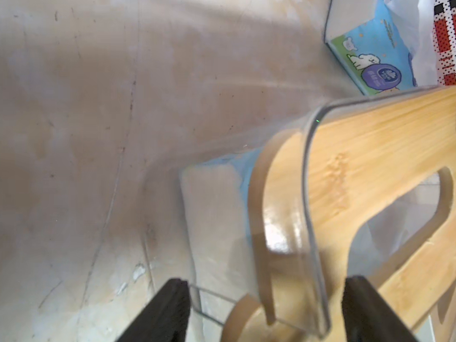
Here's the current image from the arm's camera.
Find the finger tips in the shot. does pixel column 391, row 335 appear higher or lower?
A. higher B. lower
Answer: B. lower
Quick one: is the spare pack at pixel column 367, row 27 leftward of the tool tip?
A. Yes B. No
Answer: B. No
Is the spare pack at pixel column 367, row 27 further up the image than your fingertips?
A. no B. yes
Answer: B. yes
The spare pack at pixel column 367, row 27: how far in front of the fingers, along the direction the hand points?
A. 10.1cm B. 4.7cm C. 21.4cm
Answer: C. 21.4cm
